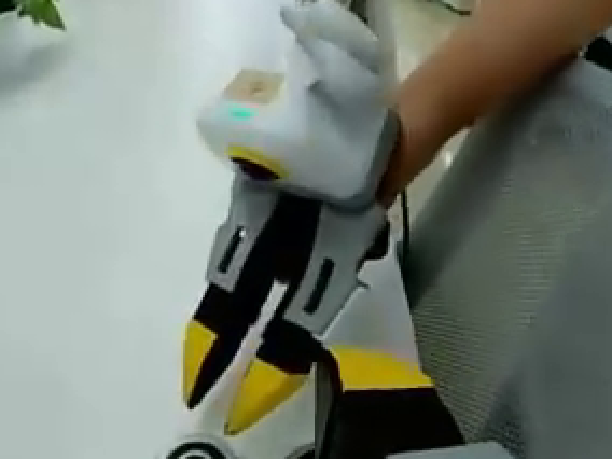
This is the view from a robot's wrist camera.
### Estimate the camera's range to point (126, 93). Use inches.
23.3

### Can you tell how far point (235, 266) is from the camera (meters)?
0.232

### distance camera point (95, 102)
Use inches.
22.5

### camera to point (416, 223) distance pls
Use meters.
0.363

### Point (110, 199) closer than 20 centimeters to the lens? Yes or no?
no

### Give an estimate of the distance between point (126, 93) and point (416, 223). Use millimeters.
455

